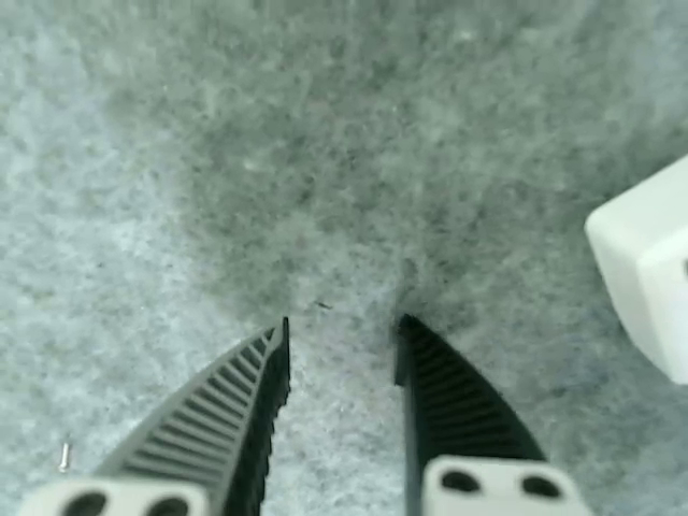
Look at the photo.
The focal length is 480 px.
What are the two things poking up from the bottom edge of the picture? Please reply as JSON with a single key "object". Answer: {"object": "gripper fingers"}
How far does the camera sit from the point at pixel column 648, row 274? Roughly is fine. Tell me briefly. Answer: Depth: 94 millimetres.
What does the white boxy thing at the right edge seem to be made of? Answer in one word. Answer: plastic
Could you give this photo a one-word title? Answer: Reaching
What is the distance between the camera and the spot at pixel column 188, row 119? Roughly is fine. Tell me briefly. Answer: Roughly 101 millimetres.
